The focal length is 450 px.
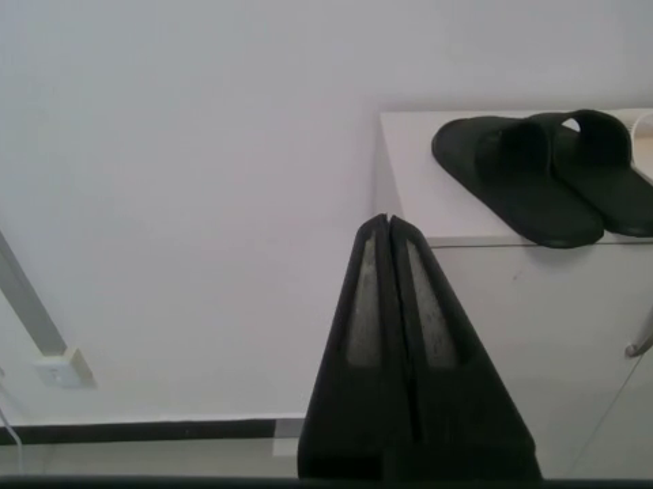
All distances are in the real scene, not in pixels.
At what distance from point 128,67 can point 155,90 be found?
0.113 ft

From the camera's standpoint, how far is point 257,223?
606 millimetres

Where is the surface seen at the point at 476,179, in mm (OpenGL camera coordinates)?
(120, 51, -346)

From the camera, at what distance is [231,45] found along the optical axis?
481 mm

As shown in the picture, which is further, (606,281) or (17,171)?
(17,171)

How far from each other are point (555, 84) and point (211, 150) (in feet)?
1.39

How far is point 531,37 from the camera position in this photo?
0.48 metres

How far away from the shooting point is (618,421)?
469 mm

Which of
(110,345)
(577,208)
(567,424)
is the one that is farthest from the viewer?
(110,345)

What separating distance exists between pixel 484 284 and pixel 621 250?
4.19 inches

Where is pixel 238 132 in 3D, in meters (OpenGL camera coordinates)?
(-0.105, 0.134, -0.534)

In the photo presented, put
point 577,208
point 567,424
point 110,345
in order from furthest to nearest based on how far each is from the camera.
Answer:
point 110,345
point 567,424
point 577,208

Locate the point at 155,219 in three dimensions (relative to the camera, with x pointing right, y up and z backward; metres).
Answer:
(-0.229, 0.033, -0.600)

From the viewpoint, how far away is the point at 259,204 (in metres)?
0.59

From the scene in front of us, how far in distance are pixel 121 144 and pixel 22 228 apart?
0.20 metres

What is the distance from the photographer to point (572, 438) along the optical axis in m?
0.49

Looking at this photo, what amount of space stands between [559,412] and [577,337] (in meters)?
0.12

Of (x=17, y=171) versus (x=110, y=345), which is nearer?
(x=17, y=171)

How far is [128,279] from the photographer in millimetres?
658

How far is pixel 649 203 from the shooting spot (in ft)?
1.05

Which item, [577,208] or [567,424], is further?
[567,424]

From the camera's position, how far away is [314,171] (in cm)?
56.4

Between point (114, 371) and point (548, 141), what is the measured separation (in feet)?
2.50
